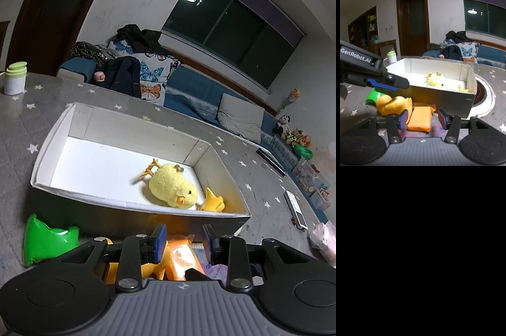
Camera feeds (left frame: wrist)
Need depth of the shallow white box at (54,145) from the camera. (in millimeters)

215

Which of the two, the yellow plush chick at (171,187) or the spot at pixel (94,53), is further from the camera?

spot at pixel (94,53)

Can you tell how far the white remote at (295,209) is from the camera, in millimeters?

479

